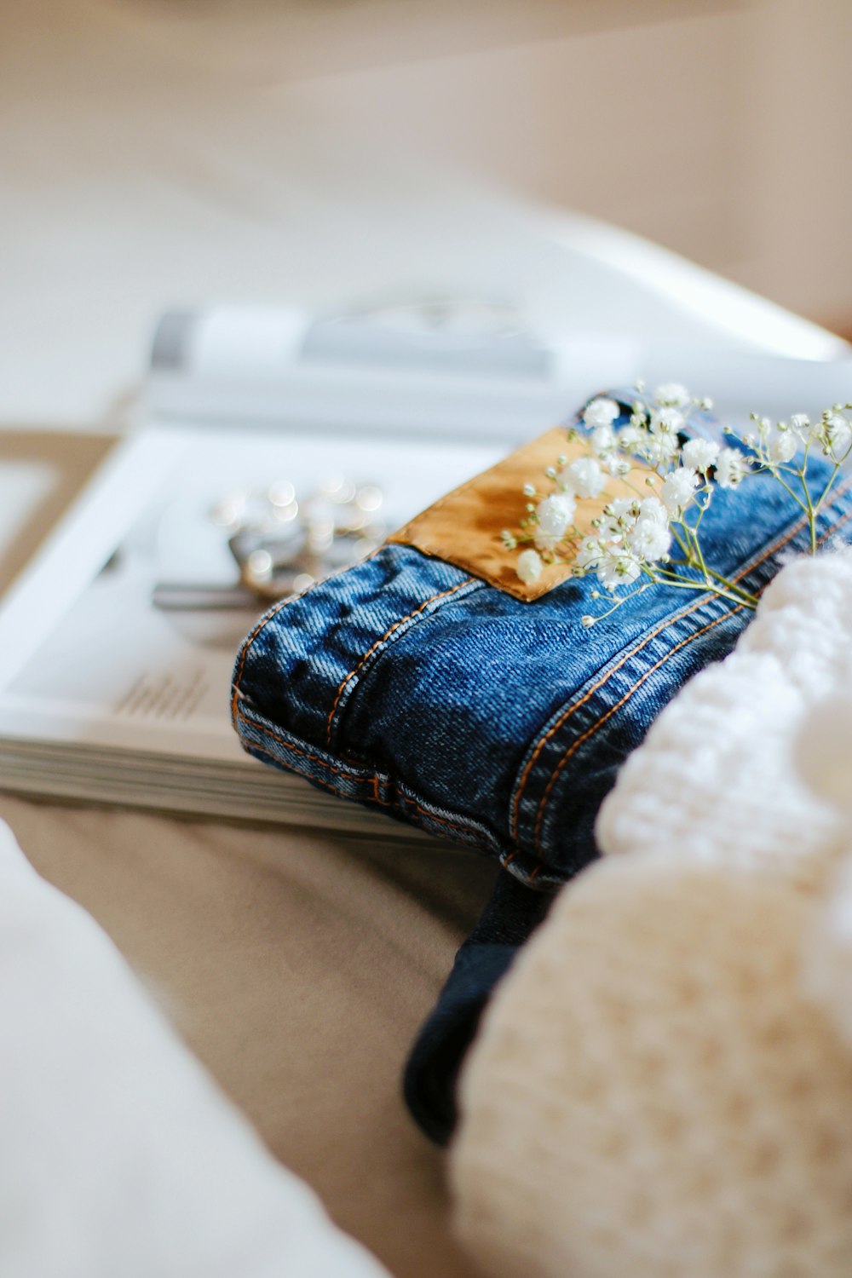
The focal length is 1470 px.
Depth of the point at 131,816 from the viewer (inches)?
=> Around 17.9 inches.
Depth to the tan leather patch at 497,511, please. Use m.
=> I'd estimate 0.440 meters.
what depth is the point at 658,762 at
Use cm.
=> That's 33.4 centimeters.
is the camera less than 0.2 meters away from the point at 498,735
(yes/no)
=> no
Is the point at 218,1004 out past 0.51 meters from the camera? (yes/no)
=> no
